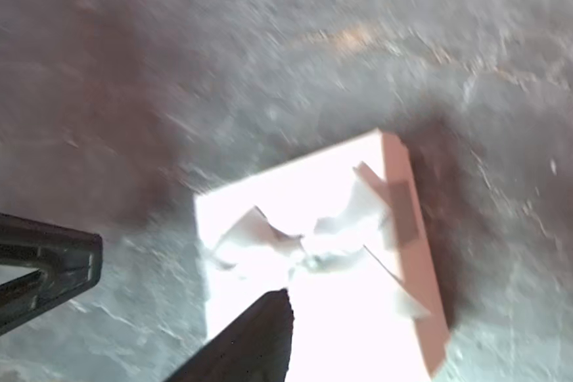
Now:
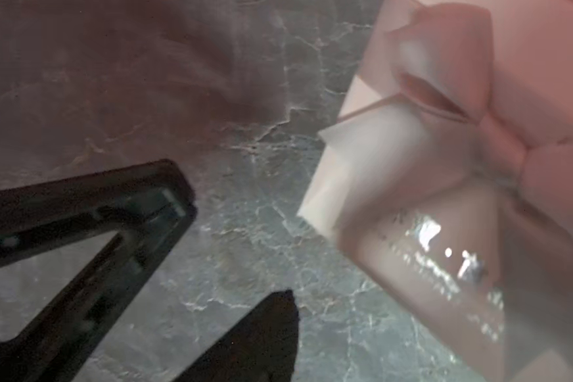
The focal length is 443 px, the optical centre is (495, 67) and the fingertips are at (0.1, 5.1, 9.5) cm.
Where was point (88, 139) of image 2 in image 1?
[67, 130]
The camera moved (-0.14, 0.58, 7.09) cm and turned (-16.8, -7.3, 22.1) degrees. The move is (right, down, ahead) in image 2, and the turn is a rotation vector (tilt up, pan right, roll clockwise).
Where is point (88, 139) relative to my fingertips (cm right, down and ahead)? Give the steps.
Same point in image 1: (67, 130)
Lens distortion: small
Without the rotation = (67, 130) rotated by (16.8, 7.3, -22.1) degrees = (202, 128)
Disparity in x = 202 - 88 = 114 px
Pixels from centre = 202 - 495 = -293 px
Depth = (focal length · move right - pixels from centre · move ahead) / disparity = (443 · (-0.14) - (-293) · 7.09) / 114 = (-62.02 - (-2077.37)) / 114 = 2015.35 / 114 = 17.7 cm
Right of the camera ≈ -16.3 cm
Down from the camera ≈ 2.7 cm
From the fingertips = (right, down, depth) - fingertips = (-16.3, 2.7, 17.7) - (0.1, 5.1, 9.5) = (-16.4, -2.4, 8.2) cm
Between the fingers? no
